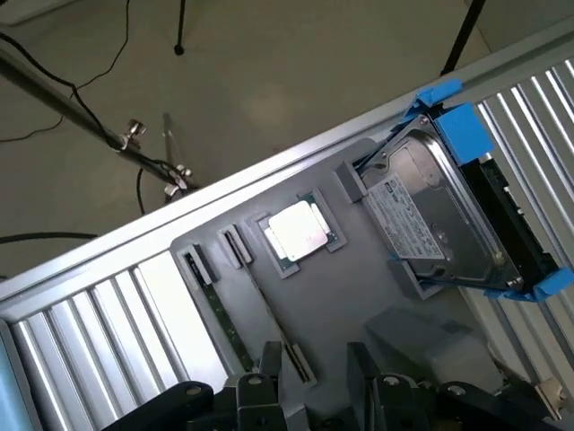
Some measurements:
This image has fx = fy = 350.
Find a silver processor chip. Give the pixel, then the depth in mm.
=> (300, 231), 299mm
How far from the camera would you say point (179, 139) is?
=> About 1199mm.
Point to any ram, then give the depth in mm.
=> (217, 315), 277mm
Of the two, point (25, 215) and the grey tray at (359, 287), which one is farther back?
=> Point (25, 215).
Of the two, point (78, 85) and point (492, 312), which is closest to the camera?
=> Point (492, 312).
